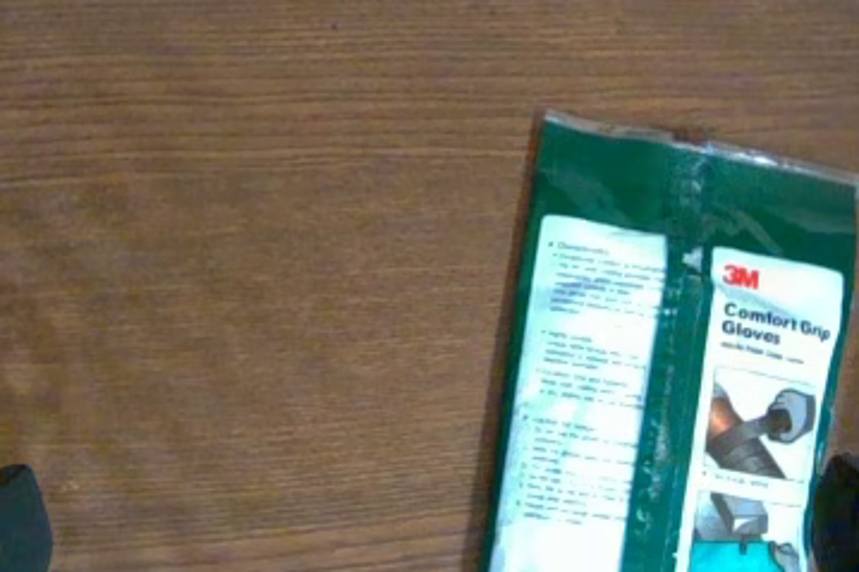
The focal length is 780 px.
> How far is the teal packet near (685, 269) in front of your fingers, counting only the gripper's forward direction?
Around 0.206 m forward.
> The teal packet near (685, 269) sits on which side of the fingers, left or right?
Should be right.
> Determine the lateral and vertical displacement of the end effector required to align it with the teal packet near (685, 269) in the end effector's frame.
The gripper should go 0.102 m right and 0.080 m down.
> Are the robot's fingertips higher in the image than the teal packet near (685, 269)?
No.
